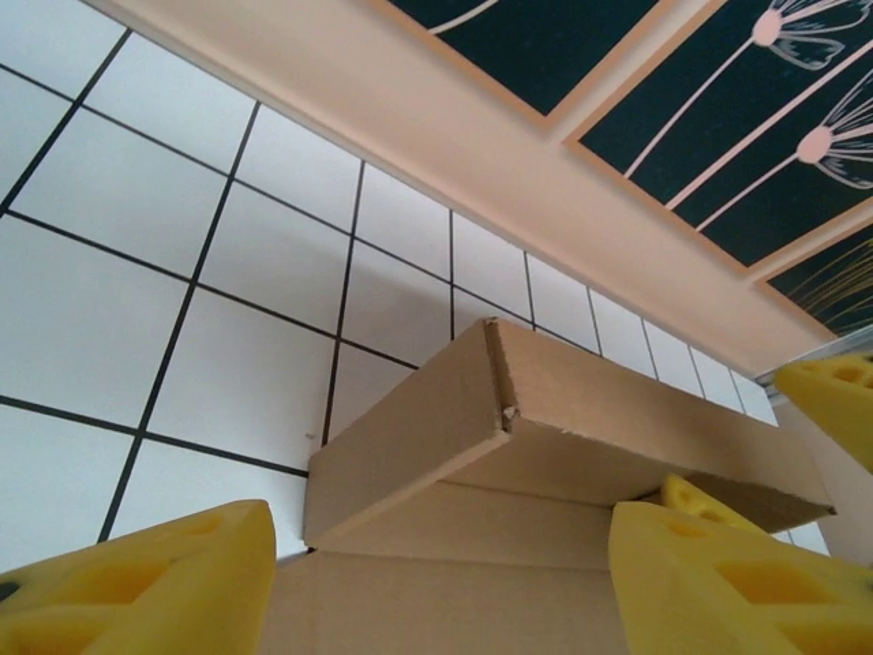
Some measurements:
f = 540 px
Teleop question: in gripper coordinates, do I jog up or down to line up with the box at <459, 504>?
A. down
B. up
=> A. down
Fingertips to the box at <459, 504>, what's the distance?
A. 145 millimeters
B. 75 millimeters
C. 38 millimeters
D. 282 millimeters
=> D. 282 millimeters
